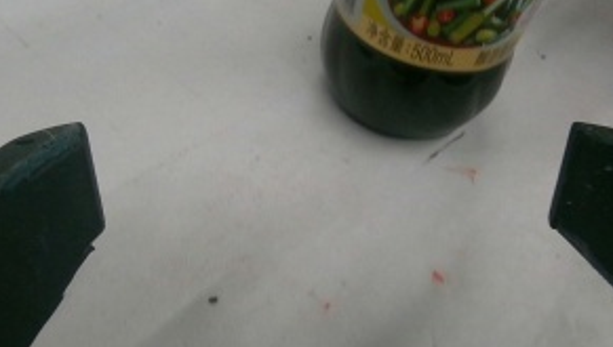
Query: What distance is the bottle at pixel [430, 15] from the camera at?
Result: 12.3 centimetres
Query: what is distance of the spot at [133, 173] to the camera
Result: 14.2 centimetres
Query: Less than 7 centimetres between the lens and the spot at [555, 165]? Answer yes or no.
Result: no
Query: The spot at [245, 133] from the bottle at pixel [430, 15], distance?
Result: 7.1 centimetres
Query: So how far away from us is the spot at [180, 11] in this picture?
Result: 19.4 centimetres
